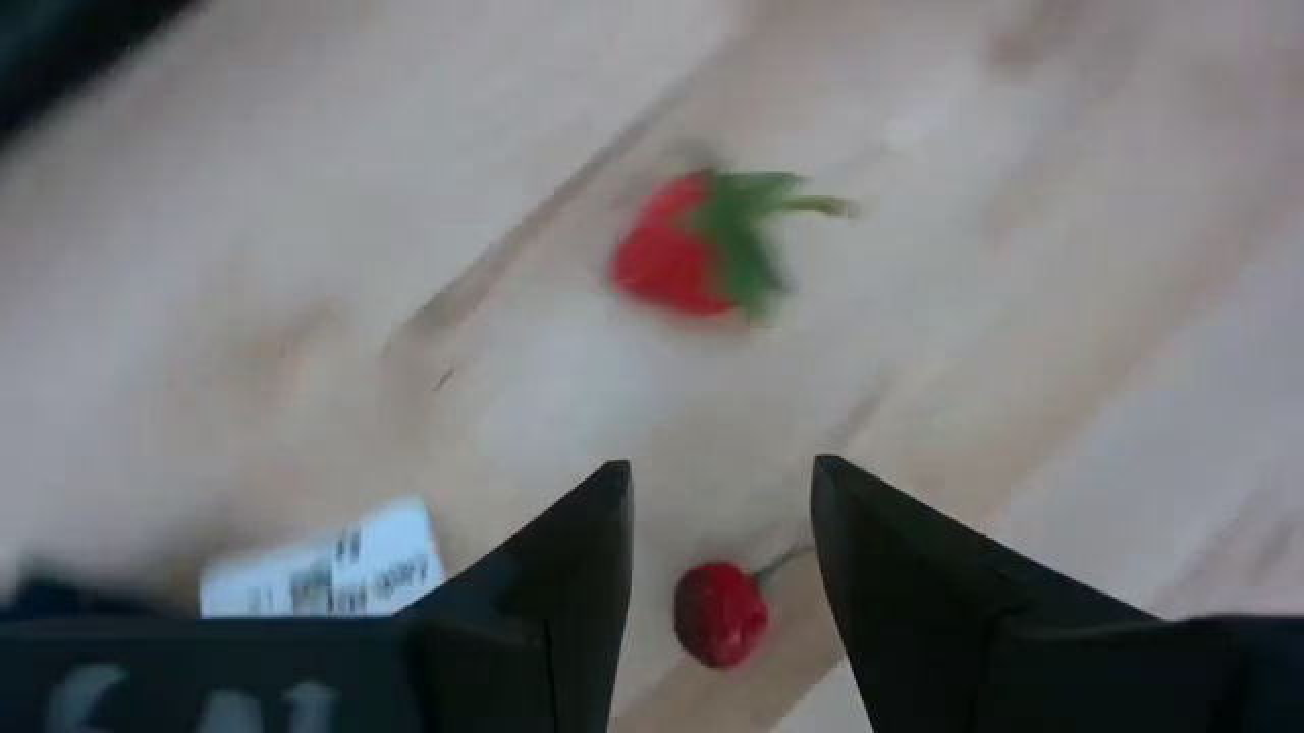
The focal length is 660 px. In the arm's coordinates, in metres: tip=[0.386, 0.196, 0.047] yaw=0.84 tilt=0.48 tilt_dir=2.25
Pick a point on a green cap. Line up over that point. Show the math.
Green cap: at (742, 245)
Spot straight below the gripper: (684, 478)
Gap right in the picture ≈ 0.008 m
Gap up in the picture ≈ 0.046 m
Picture right, in the arm's axes = (cos(yaw), sin(yaw)) = (cos(0.84), sin(0.84)) = (0.667, 0.745)
Picture up, in the arm's axes = (-sin(yaw), cos(yaw)) = (-0.745, 0.667)
Move = gap right × picture right + gap up × picture up = 0.008 × (0.667, 0.745) + 0.046 × (-0.745, 0.667) = (-0.029, 0.037) m
New position = tip + move = (0.386, 0.196) + (-0.029, 0.037) = (0.357, 0.233) m
Distance to move = √((-0.029)² + 0.037²) = 0.047 m
Lined up already (within 0.02 m)? 0.047 ≥ 0.02, so no
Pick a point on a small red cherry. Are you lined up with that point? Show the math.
Small red cherry: at (718, 609)
Spot straight below the gripper: (684, 478)
Gap right in the picture ≈ 0.006 m
Gap up in the picture ≈ -0.027 m
Picture right, in the arm's axes = (cos(yaw), sin(yaw)) = (cos(0.84), sin(0.84)) = (0.667, 0.745)
Picture up, in the arm's axes = (-sin(yaw), cos(yaw)) = (-0.745, 0.667)
Move = gap right × picture right + gap up × picture up = 0.006 × (0.667, 0.745) + (-0.027) × (-0.745, 0.667) = (0.024, -0.014) m
New position = tip + move = (0.386, 0.196) + (0.024, -0.014) = (0.410, 0.182) m
Distance to move = √(0.024² + (-0.014)²) = 0.028 m
Lined up (within 0.02 m)? 0.028 ≥ 0.02, so no
